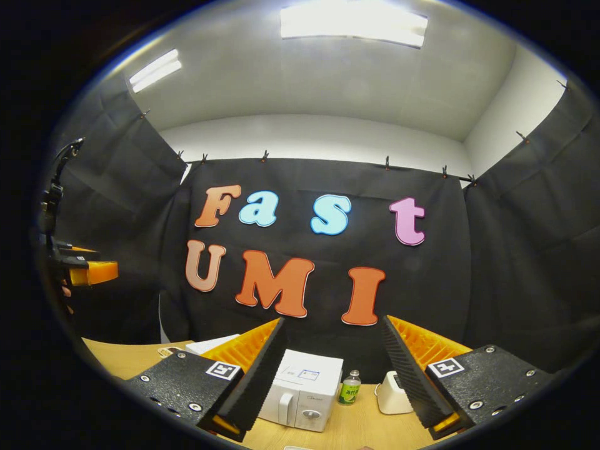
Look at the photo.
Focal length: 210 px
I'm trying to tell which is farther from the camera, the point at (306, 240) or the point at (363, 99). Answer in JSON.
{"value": "point at (363, 99)"}
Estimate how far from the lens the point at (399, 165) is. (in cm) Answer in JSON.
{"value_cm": 107.8}
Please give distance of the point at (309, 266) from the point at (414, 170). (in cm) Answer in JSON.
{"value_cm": 87.3}
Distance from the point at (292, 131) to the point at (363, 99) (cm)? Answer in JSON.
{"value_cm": 87.6}
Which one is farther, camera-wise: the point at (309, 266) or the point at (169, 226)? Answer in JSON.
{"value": "point at (169, 226)"}
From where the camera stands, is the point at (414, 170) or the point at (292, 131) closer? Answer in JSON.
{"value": "point at (414, 170)"}
